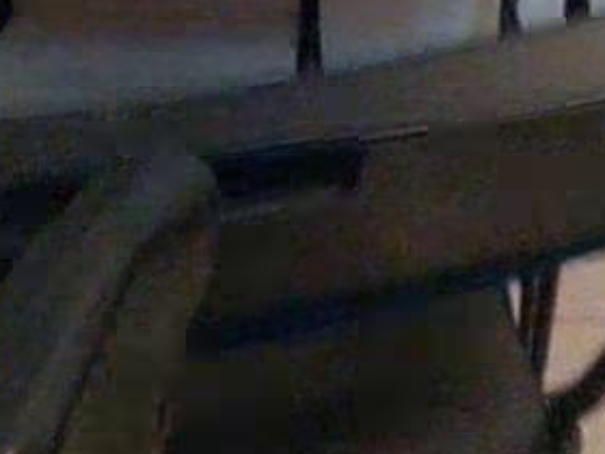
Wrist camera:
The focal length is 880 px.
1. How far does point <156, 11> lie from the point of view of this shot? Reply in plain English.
Relative to the camera, point <156, 11> sits at a depth of 35.7 in.
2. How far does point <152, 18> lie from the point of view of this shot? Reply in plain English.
Relative to the camera, point <152, 18> sits at a depth of 35.5 in.
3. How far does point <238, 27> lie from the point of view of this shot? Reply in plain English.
Relative to the camera, point <238, 27> sits at a depth of 34.4 in.
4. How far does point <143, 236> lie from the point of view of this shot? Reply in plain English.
Relative to the camera, point <143, 236> sits at a depth of 3.1 in.
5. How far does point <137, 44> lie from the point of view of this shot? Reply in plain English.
Relative to the camera, point <137, 44> sits at a depth of 34.2 in.
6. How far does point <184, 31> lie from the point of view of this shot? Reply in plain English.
Relative to the camera, point <184, 31> sits at a depth of 34.6 in.
